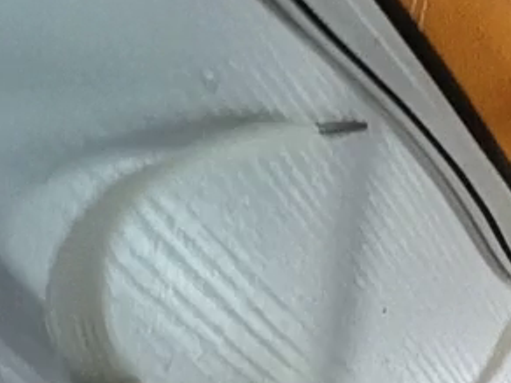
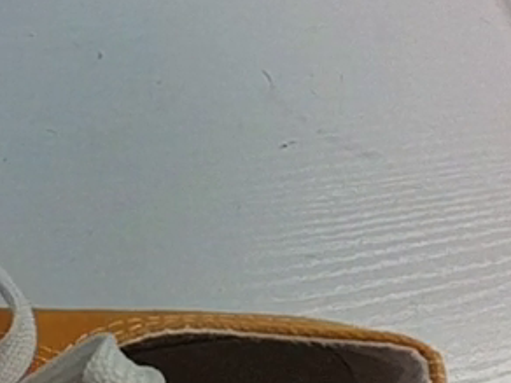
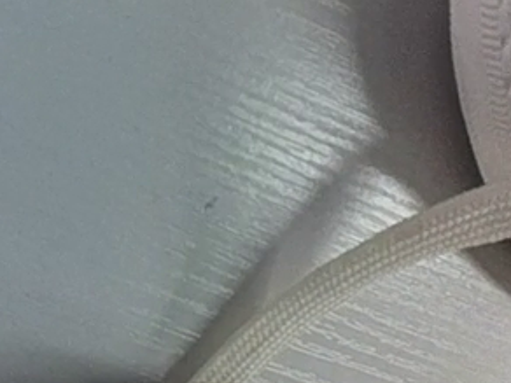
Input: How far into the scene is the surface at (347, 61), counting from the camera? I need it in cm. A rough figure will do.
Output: Estimated at 10 centimetres.
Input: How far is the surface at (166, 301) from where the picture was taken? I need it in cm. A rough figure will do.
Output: The depth is 10 centimetres.
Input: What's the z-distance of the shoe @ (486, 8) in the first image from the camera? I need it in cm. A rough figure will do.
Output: Maybe 12 centimetres.
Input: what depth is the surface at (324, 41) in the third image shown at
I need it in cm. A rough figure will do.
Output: It's 10 centimetres away.
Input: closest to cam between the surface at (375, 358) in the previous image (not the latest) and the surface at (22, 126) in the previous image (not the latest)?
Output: The surface at (375, 358) in the previous image (not the latest) is nearer the lens.
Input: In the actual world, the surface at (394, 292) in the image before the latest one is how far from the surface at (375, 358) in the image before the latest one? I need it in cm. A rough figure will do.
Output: Best guess: 8 centimetres.
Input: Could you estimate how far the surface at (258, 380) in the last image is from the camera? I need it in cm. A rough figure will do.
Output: Maybe 11 centimetres.
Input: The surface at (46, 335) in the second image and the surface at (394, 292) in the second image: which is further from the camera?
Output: The surface at (394, 292) in the second image lies farther out.
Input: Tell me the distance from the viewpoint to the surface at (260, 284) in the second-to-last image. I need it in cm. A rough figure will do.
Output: That's 20 centimetres.
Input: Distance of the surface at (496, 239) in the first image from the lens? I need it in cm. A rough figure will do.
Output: About 17 centimetres.
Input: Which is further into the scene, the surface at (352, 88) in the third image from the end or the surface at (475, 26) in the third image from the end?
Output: The farther one is the surface at (352, 88) in the third image from the end.
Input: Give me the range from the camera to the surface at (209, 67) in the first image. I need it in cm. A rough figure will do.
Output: Depth: 13 centimetres.
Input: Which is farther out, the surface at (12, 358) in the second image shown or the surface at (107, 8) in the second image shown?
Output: That would be the surface at (107, 8) in the second image shown.
